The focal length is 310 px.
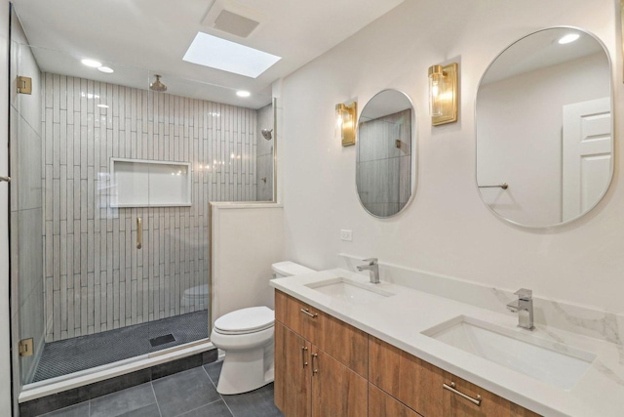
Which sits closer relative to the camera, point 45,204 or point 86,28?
point 86,28

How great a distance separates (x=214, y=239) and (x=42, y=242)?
1.36 meters

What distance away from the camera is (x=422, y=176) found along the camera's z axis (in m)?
1.82

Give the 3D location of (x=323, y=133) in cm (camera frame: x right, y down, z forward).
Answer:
(9, -62, 256)

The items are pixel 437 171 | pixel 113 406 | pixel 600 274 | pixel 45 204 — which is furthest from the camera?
pixel 45 204

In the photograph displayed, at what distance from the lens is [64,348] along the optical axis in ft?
8.38

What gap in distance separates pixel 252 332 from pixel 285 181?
144 cm

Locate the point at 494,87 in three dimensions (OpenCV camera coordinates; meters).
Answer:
(0.87, -0.58, 1.48)

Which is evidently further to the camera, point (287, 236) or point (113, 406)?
point (287, 236)

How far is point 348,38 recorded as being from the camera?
2291mm

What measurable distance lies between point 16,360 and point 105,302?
85 centimetres

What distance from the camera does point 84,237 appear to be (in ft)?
8.95

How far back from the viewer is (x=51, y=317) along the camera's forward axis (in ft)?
8.56

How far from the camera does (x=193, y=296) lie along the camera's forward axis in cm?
306

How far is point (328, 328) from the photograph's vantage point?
155cm

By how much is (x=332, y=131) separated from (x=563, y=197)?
1.57m

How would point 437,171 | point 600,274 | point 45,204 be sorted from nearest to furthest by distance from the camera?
point 600,274 < point 437,171 < point 45,204

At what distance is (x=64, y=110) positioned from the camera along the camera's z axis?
264cm

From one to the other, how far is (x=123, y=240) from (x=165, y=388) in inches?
51.3

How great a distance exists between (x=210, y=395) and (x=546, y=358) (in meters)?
2.08

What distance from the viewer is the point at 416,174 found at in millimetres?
1849

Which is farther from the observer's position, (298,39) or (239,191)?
(239,191)

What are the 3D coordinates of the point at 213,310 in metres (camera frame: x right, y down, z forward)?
(-0.88, 0.90, 2.78)
